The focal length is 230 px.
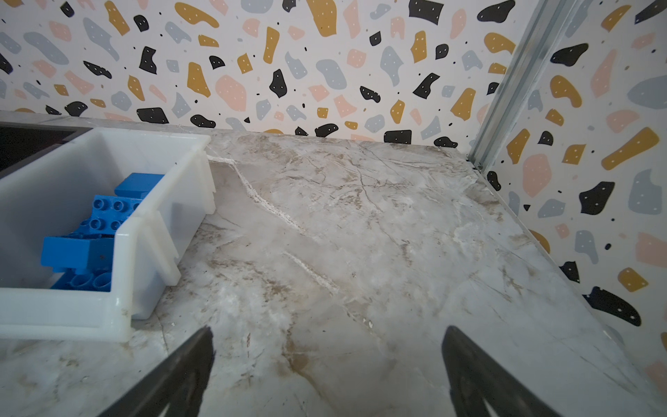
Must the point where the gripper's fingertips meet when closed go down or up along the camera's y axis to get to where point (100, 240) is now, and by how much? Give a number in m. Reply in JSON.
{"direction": "up", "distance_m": 0.027}

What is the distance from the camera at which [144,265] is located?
167 mm

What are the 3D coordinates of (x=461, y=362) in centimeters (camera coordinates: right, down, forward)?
(4.6, 5.1, 8.1)

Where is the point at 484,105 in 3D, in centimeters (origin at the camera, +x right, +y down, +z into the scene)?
(29.6, -17.9, 44.0)

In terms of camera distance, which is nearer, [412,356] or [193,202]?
[412,356]

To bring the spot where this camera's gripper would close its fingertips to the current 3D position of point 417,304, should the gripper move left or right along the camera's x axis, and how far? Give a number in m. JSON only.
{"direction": "right", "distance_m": 0.083}

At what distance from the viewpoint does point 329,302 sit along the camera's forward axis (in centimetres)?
20.9

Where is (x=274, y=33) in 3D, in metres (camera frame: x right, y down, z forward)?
(-0.089, -0.269, 0.388)

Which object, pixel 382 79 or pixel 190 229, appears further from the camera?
pixel 382 79

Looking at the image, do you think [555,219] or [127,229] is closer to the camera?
[127,229]

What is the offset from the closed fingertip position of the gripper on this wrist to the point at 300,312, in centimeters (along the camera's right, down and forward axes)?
(-2.3, 3.5, 10.6)

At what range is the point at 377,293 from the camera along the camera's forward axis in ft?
0.719

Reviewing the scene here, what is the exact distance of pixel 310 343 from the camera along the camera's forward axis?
0.600 feet

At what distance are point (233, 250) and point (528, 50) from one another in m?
0.518

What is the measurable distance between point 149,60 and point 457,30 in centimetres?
53.0

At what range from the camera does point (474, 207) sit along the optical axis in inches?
12.96

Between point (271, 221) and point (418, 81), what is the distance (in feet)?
1.164

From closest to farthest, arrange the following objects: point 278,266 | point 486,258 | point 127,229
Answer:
1. point 127,229
2. point 278,266
3. point 486,258

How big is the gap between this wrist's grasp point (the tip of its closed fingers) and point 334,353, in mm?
101

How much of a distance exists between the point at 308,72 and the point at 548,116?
39.3 cm

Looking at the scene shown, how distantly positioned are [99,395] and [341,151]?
38.5cm

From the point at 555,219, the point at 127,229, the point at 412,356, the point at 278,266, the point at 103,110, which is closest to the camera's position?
the point at 127,229

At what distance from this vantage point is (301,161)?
15.20 inches

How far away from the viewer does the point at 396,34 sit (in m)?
0.382

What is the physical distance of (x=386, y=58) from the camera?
1.321 ft

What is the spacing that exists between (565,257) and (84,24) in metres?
0.811

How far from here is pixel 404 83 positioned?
0.424 meters
